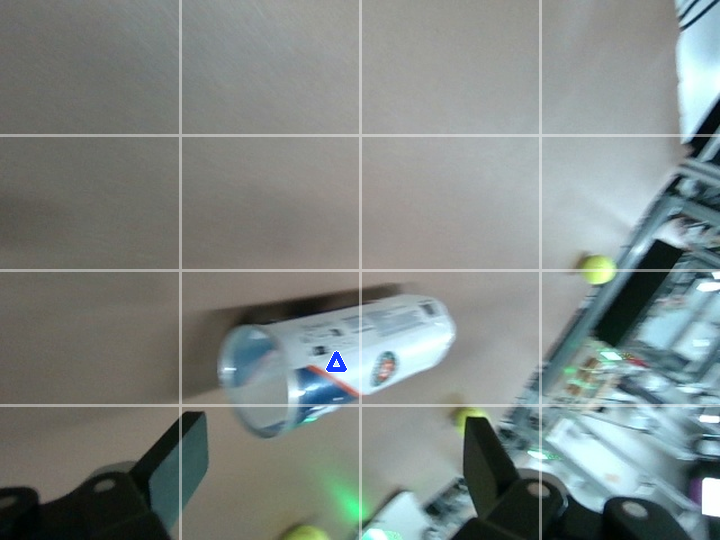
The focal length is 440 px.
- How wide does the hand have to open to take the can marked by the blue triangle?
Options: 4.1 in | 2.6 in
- 2.6 in
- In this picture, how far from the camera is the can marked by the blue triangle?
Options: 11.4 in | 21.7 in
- 11.4 in
